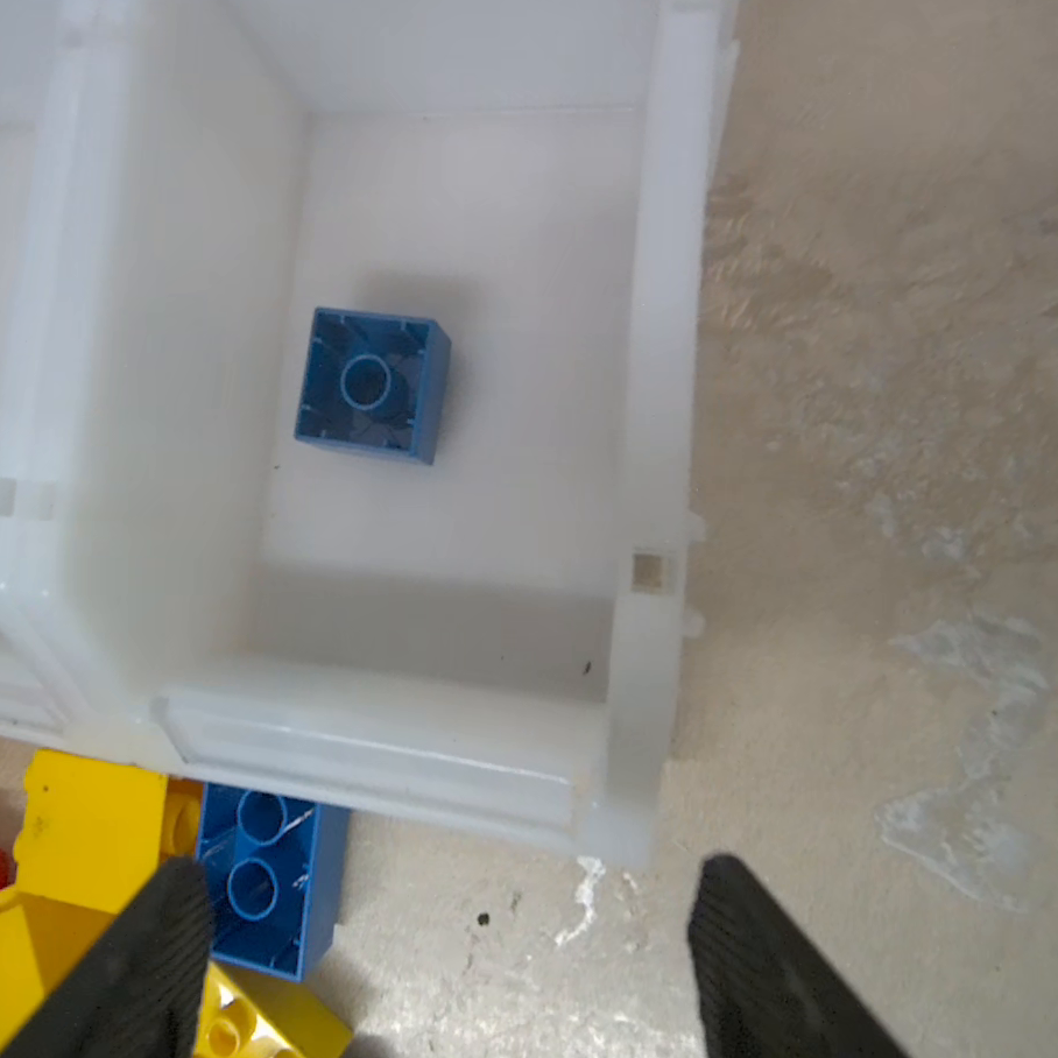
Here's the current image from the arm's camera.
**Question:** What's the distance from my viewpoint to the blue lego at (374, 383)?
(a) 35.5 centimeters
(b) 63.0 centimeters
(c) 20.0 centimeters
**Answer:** (c)

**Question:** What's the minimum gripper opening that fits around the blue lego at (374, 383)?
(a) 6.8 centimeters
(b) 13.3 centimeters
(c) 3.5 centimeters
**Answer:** (c)

